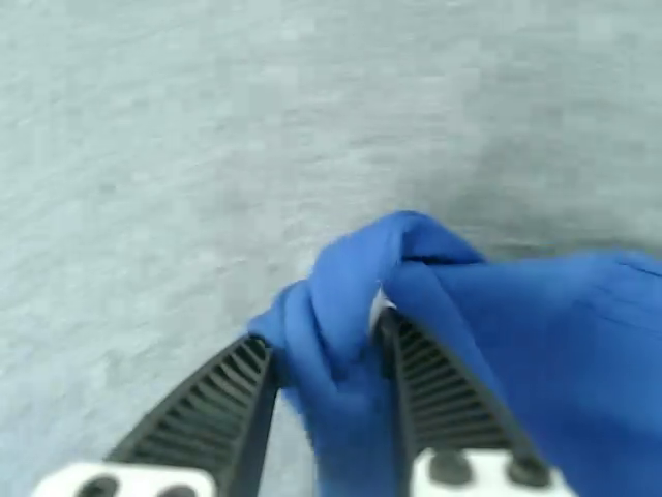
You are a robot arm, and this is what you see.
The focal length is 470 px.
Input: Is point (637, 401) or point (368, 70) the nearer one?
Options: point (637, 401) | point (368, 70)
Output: point (637, 401)
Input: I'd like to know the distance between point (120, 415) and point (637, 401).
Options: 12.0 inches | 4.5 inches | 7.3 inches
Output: 7.3 inches
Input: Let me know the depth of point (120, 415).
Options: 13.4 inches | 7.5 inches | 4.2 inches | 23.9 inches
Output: 7.5 inches
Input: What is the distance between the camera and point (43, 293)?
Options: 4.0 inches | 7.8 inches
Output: 7.8 inches
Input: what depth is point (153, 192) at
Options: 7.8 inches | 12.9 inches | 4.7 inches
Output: 7.8 inches
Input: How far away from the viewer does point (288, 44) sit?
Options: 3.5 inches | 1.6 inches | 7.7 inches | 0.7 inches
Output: 7.7 inches
